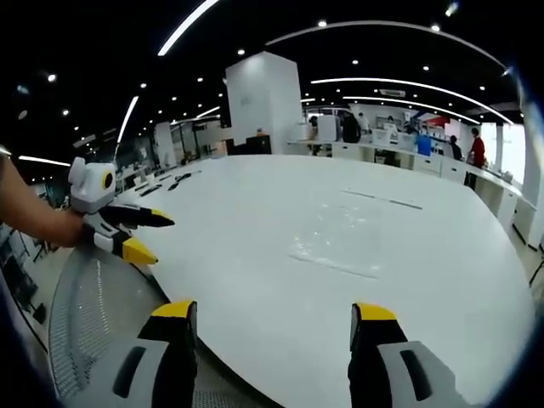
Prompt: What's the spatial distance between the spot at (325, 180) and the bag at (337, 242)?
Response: As the crow flies, the spot at (325, 180) to the bag at (337, 242) is 1.4 feet.

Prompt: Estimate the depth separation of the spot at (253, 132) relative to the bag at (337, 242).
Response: The additional distance from the camera to the spot at (253, 132), beyond the bag at (337, 242), is 8.5 feet.

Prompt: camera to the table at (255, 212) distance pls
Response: Measured from the camera, the table at (255, 212) is 1.6 feet away.

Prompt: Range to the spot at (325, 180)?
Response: The spot at (325, 180) lies at roughly 2.3 feet from the camera.

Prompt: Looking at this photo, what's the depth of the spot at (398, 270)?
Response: From the lens, the spot at (398, 270) is about 0.8 feet away.

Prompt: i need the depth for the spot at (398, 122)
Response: In this image, the depth of the spot at (398, 122) is roughly 14.8 feet.

